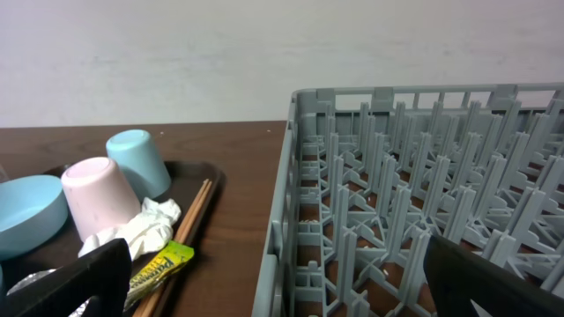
Where would you grab the light-blue bowl seen at (40,224), its right or left side, to pull it in toward the middle of the image?

right

If I pad the canvas so the light-blue cup seen at (132,150) ends up centred, which side needs no padding, right or left?

right

For the shortest reach from an image edge to the light-blue cup seen at (132,150), should the arm enter from the right or left edge?

left

